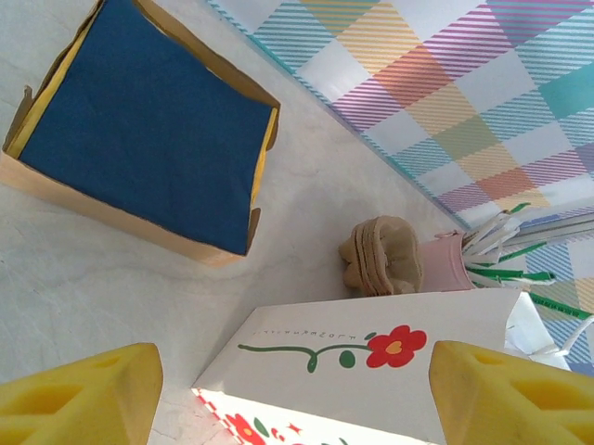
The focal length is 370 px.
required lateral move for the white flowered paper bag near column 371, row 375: right
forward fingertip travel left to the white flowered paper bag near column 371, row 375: 8.6 cm
